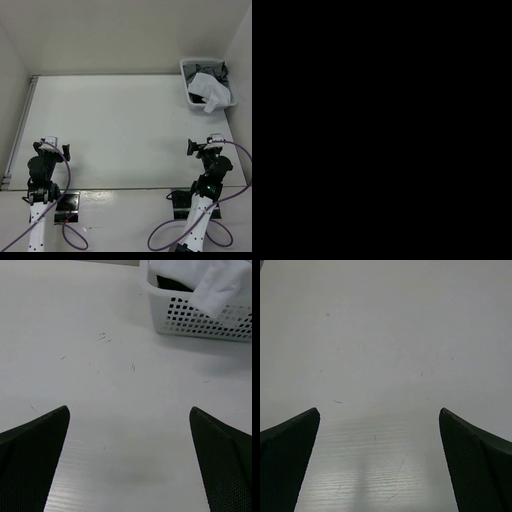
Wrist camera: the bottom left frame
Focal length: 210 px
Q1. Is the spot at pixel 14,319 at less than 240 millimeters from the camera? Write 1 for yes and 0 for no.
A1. 0

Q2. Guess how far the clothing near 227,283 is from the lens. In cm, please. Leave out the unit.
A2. 22.5

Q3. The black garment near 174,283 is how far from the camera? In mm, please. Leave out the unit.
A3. 360

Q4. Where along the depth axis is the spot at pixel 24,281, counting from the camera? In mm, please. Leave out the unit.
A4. 479

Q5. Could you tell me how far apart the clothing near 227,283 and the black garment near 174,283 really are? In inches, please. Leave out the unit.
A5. 6.0

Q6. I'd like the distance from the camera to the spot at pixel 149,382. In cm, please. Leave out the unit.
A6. 31.7

